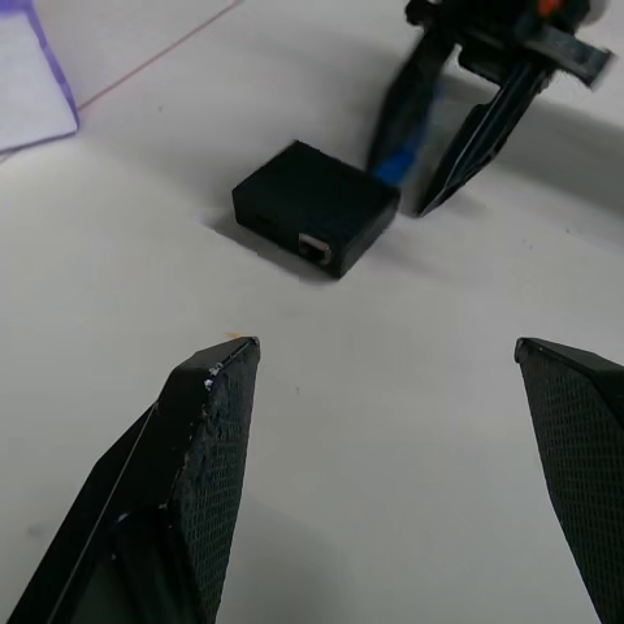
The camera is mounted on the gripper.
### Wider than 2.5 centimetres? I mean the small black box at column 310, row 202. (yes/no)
Yes.

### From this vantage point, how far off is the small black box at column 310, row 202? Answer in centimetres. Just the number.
20.4

